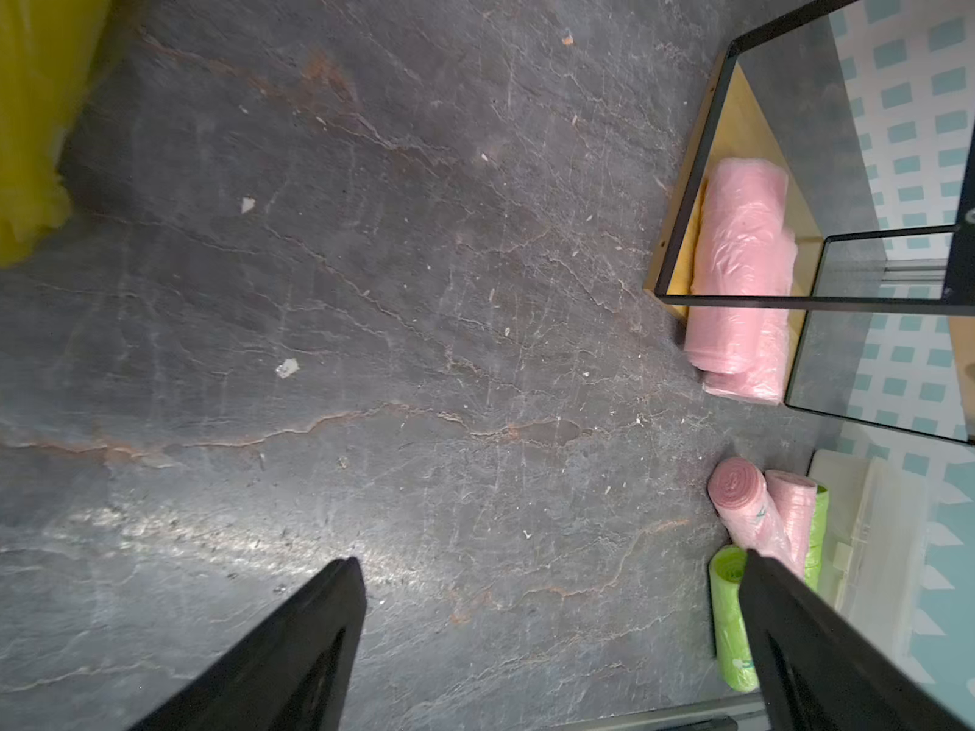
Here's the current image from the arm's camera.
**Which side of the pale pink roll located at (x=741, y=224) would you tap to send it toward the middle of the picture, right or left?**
right

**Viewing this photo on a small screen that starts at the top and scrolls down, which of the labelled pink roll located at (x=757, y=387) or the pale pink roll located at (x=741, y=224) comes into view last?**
the labelled pink roll

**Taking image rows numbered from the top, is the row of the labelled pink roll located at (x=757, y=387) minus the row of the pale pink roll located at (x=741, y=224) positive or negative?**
positive

